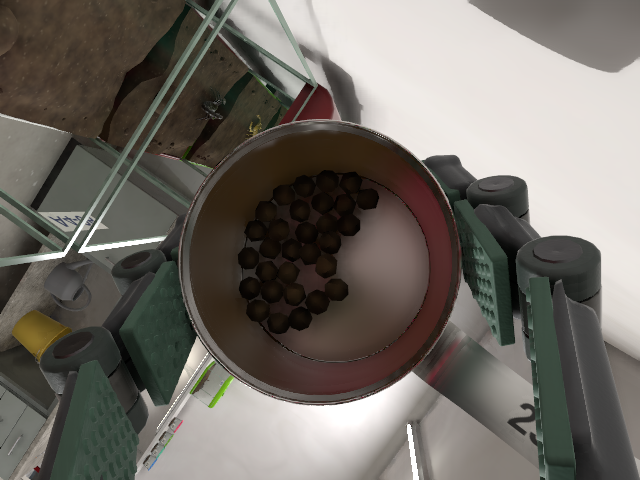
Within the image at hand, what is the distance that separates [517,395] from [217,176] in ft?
0.336

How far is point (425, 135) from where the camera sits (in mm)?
451

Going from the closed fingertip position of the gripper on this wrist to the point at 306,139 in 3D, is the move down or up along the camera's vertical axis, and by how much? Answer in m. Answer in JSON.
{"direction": "up", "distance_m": 0.029}

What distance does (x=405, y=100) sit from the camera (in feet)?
1.232

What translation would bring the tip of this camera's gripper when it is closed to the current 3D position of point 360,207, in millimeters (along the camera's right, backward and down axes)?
(14, -19, -11)

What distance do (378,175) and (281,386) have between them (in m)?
0.080

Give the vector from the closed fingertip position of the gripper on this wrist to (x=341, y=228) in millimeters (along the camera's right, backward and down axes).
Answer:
(7, -13, -3)

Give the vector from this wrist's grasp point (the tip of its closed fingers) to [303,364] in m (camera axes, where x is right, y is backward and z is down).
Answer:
(-0.006, -0.011, 0.044)

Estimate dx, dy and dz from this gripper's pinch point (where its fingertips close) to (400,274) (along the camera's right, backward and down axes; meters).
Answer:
(0.029, -0.021, 0.014)

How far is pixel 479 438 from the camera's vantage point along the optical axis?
2.576 meters

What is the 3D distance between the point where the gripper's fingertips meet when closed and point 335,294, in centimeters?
2.1

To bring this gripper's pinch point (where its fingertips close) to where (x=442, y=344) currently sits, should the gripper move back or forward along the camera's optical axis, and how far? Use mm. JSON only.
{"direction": "back", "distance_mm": 28}

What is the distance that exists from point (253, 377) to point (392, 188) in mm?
84

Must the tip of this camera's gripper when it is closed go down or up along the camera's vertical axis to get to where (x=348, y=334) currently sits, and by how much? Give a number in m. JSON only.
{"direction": "down", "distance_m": 0.036}

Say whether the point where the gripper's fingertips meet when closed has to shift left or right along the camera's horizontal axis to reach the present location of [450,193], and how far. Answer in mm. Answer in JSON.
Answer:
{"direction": "right", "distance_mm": 36}

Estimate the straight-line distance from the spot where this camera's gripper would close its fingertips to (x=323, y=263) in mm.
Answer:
13

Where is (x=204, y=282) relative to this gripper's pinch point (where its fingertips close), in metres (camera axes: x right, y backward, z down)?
(-0.036, 0.007, 0.014)

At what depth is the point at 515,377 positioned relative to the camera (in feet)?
0.449

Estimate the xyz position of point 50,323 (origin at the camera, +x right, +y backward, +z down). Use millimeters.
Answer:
(-1772, -3445, 549)

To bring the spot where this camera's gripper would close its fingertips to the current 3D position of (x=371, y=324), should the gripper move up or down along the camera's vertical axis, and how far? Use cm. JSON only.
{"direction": "down", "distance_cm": 3.2}
